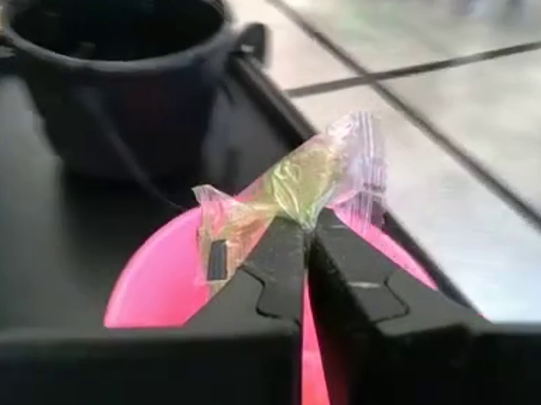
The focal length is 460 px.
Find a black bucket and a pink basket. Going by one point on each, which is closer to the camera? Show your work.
Black bucket: at (119, 30), depth ≈ 43.5 cm
Pink basket: at (159, 296), depth ≈ 21.9 cm
Compare the depths: 21.9 < 43.5
Answer: pink basket
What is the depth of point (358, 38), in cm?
257.5
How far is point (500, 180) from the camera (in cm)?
177.1
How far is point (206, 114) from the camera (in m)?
0.377
